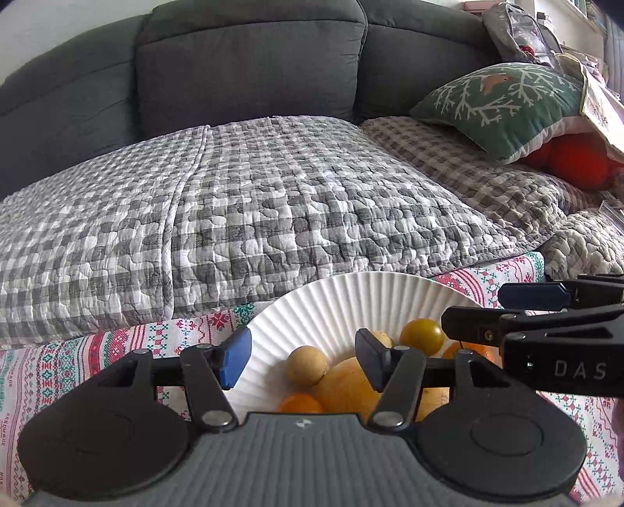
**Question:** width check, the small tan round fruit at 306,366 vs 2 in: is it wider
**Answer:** nope

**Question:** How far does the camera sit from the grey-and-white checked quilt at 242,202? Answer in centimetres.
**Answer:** 29.2 cm

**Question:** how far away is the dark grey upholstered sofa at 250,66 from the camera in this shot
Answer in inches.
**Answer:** 21.8 in

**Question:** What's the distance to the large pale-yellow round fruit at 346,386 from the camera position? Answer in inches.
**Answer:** 6.2 in

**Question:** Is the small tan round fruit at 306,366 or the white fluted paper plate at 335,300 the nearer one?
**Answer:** the small tan round fruit

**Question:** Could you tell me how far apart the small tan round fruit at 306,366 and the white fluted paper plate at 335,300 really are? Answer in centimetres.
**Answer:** 6.5 cm

